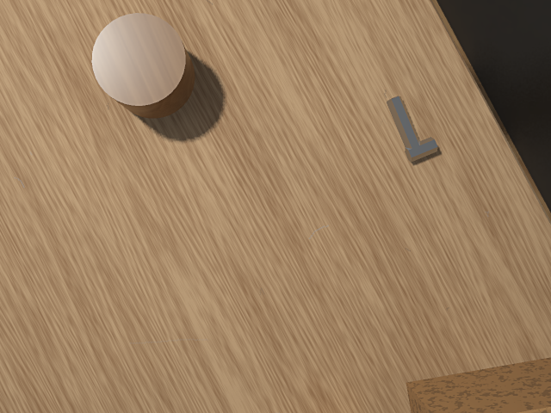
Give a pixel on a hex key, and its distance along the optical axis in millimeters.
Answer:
[409,132], 297 millimeters

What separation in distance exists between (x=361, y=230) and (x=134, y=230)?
13.1 cm

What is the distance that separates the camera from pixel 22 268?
30.0 centimetres

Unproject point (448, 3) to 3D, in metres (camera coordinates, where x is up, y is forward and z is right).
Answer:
(0.375, 0.965, 0.321)

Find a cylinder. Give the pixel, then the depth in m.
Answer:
[144,65], 0.270 m

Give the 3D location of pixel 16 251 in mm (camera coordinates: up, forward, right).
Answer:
(-26, 301, -149)

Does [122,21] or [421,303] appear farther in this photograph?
[421,303]

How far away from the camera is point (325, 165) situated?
30.4 centimetres

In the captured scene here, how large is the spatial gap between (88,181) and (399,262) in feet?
0.611

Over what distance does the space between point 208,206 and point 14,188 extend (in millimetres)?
113

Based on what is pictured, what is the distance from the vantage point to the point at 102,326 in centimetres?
30.0

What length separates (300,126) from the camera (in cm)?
30.4

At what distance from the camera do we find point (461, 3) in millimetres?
927

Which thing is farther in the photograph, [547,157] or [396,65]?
[547,157]

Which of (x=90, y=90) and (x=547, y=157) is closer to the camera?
(x=90, y=90)

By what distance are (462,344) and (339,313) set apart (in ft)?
0.242

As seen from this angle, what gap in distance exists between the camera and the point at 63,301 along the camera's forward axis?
0.300 m

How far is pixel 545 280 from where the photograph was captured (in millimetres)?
304

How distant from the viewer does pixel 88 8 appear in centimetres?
30.4
